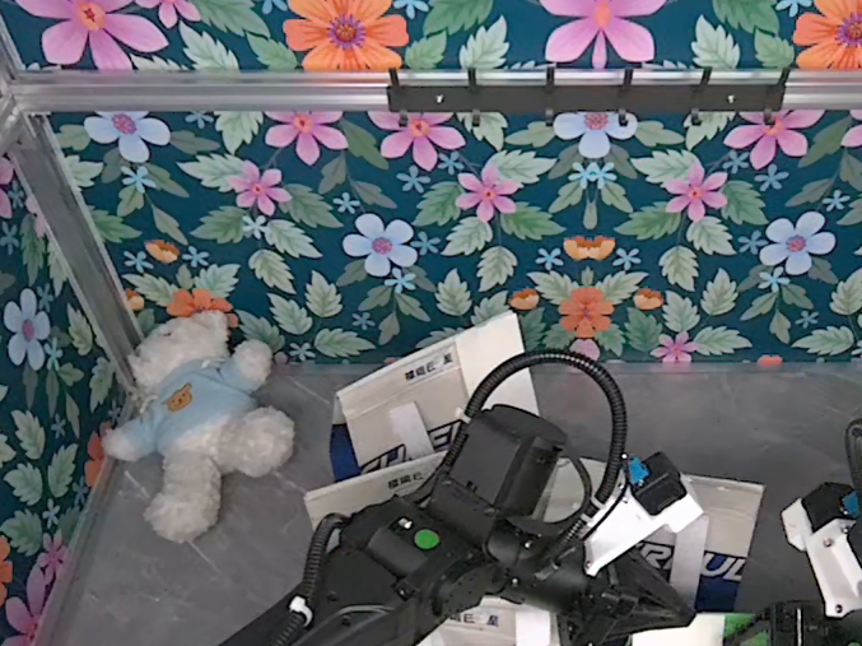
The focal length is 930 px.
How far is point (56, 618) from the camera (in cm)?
104.9
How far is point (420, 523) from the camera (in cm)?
58.5
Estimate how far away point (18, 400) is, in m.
1.022
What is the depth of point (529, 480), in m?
0.615
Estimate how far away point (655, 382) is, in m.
1.219
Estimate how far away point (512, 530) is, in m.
0.648
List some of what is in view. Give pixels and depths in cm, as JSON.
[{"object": "white teddy bear blue shirt", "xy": [200, 413], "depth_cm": 107.8}]
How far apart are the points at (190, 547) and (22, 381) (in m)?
0.255
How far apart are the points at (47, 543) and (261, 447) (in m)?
0.303
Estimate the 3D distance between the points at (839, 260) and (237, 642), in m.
0.894
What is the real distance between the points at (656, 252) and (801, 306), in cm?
21.2
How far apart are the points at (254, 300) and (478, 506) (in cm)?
69.5
